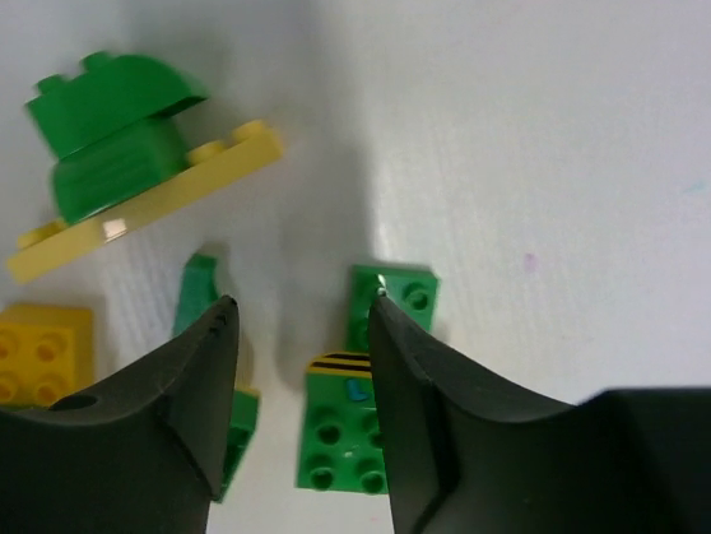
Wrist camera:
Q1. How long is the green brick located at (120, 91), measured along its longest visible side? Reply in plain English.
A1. About 44 mm, I think.

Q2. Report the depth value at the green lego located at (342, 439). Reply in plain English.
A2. It's about 154 mm away.

